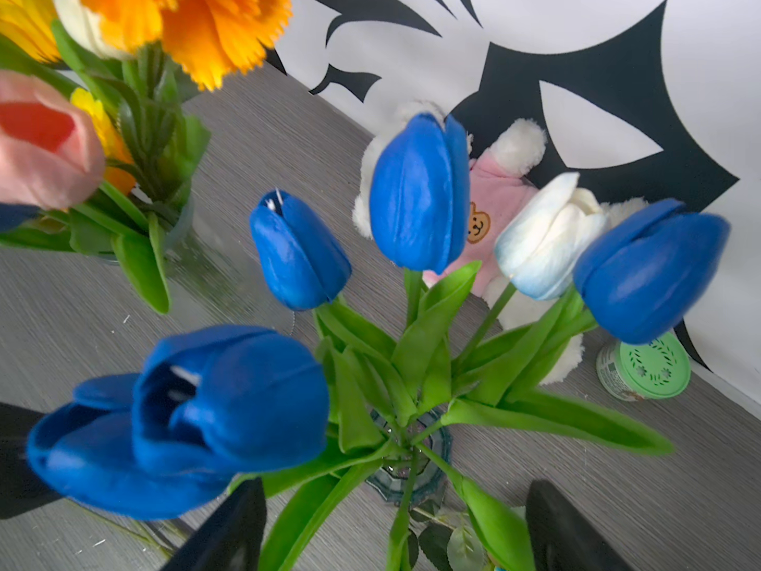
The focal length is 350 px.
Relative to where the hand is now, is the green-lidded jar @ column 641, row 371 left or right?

right

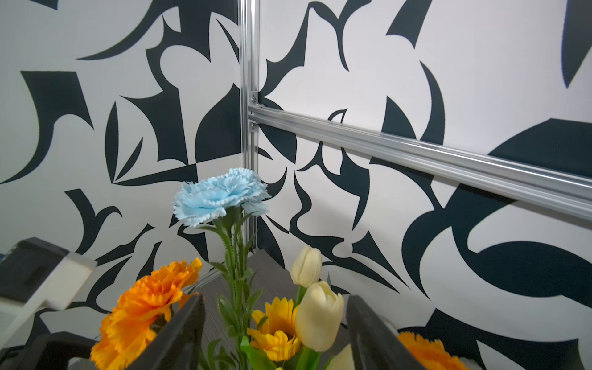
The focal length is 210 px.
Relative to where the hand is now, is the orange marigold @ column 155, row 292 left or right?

left

